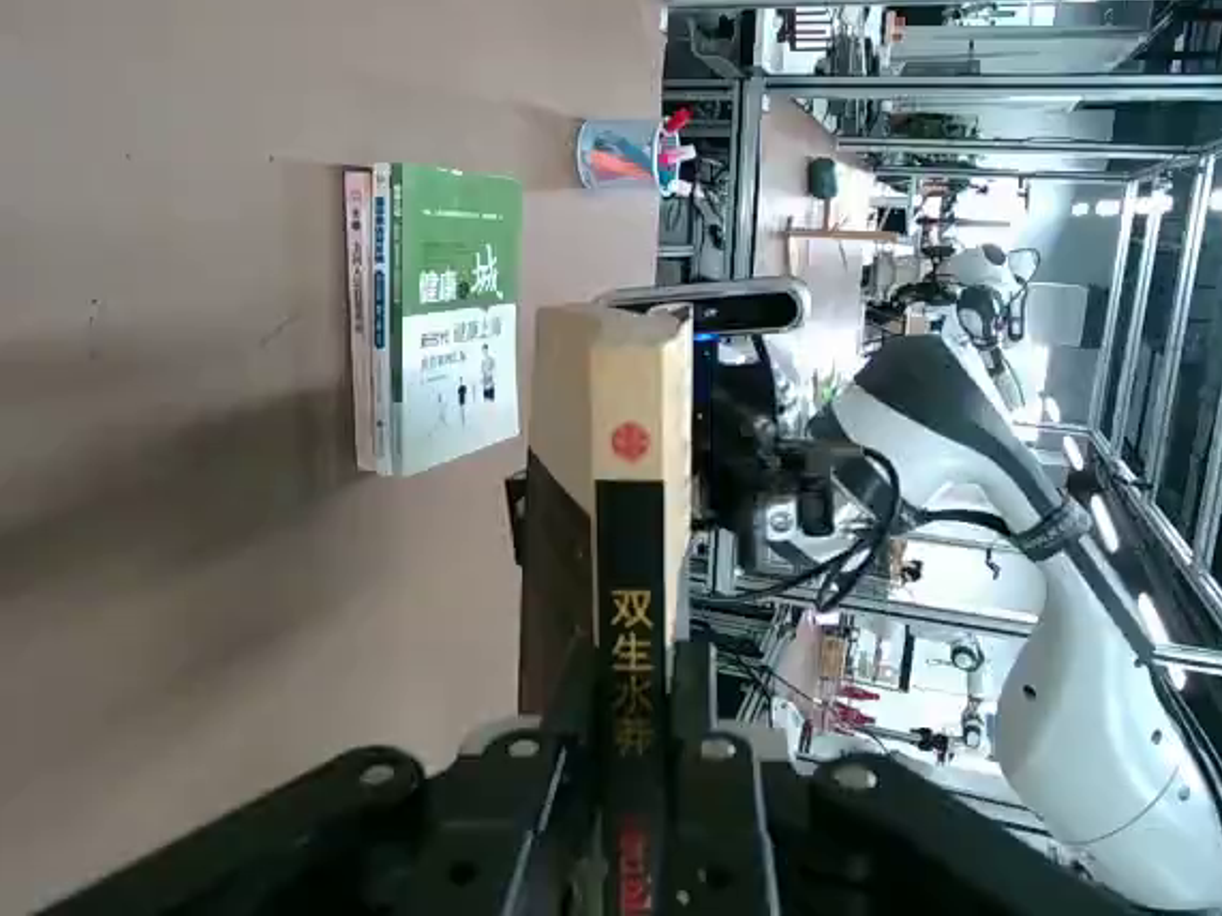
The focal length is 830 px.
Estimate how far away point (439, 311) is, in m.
0.67
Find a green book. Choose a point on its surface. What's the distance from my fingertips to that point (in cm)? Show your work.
Where the fingertips would meet: at (644, 683), depth ≈ 15.6 cm
Green book: at (454, 219), depth ≈ 67.0 cm
Ahead = object depth − fingertip depth = 67.0 − 15.6 = 51.4 cm
Right of the fingertips ≈ -18.1 cm
Down from the fingertips ≈ -20.8 cm
Distance = √(ahead² + right² + down²) = √(51.4² + (-18.1)² + (-20.8)²) = 58.3 cm
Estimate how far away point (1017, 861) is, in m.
0.09
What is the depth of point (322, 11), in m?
0.57
